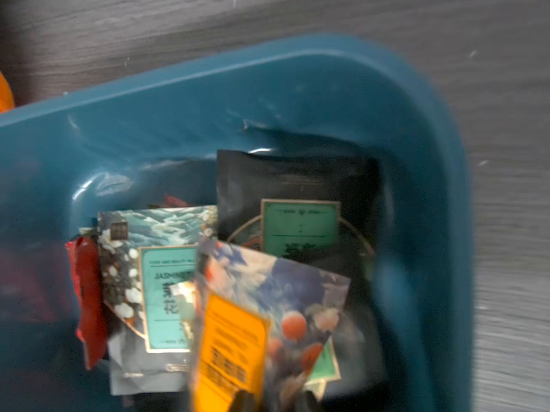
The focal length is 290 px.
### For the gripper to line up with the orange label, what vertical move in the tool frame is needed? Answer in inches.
Up 0.5in

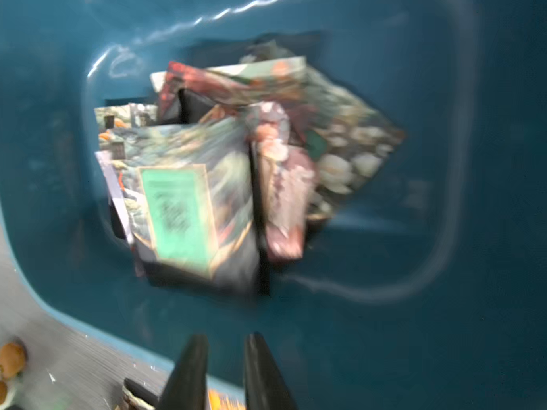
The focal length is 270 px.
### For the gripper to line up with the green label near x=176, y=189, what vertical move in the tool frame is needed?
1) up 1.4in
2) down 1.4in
1)

